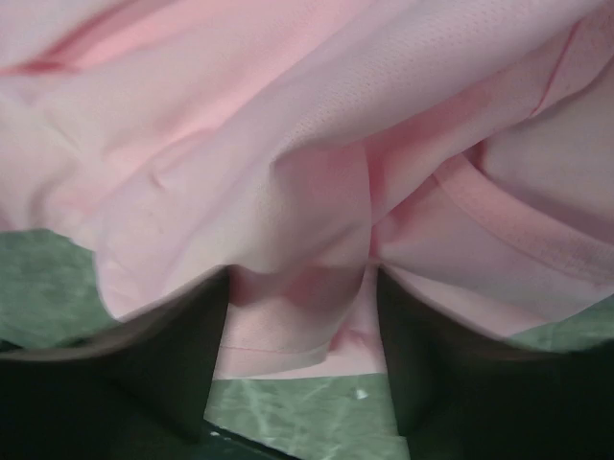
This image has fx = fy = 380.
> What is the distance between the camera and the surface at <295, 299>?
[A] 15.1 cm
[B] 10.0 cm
A
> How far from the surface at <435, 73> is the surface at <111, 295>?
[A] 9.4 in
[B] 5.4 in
A
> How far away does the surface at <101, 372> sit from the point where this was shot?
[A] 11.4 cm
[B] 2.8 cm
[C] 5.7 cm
C
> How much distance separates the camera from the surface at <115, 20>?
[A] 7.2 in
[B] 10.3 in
A
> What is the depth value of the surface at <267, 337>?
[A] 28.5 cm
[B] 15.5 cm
B
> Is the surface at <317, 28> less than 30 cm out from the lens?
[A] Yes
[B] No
A
